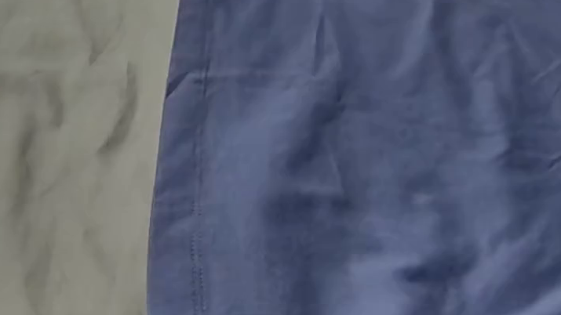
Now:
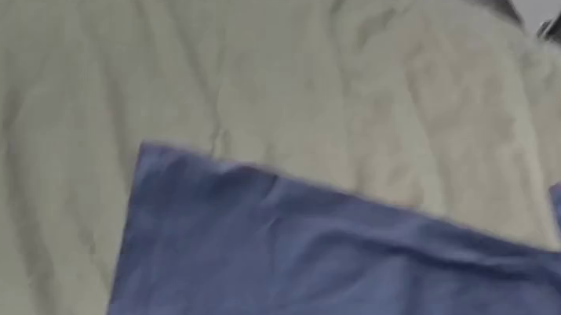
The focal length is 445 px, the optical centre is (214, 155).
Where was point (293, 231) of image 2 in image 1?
out of view
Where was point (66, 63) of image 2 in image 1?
out of view
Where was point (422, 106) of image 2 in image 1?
out of view
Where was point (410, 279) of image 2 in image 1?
out of view
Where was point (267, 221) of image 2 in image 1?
out of view
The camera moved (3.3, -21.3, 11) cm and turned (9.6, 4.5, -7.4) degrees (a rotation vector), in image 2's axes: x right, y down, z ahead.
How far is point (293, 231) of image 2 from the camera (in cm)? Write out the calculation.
Same point in image 1: out of view, so can't triangulate
Depth by eye ≈ 29.6 cm
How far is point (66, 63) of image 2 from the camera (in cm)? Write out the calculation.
Same point in image 1: out of view, so can't triangulate
Depth by eye ≈ 34.5 cm
